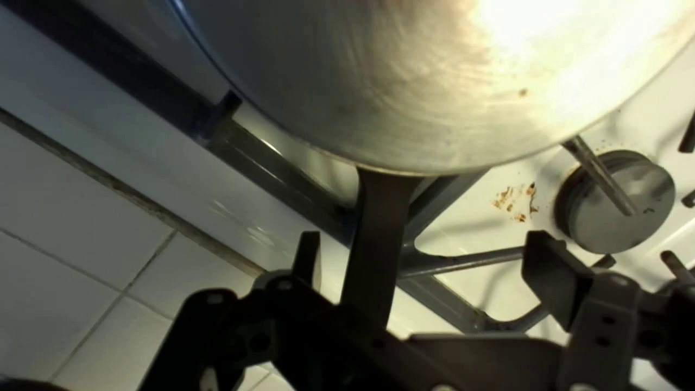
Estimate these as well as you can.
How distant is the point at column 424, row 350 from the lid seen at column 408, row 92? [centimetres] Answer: 6.8
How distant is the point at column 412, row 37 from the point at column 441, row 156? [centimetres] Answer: 3.7
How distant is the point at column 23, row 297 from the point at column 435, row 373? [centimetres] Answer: 26.5
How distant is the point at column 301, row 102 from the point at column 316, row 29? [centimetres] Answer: 2.1
